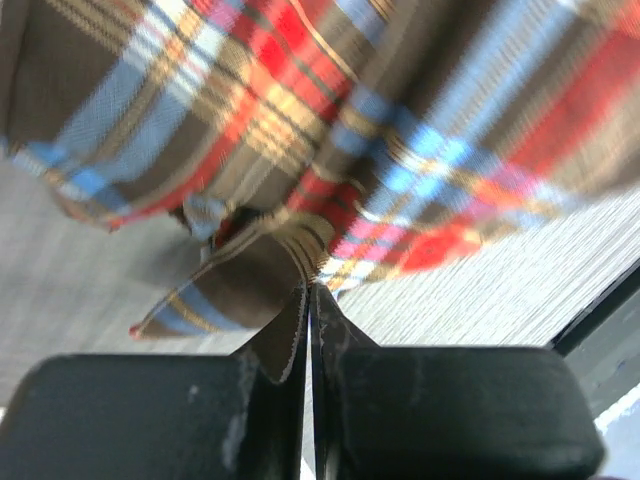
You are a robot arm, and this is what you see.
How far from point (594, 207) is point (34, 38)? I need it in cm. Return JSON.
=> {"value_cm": 28.7}
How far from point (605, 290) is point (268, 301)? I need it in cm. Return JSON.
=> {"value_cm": 25.5}
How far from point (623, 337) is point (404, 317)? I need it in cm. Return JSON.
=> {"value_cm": 20.4}
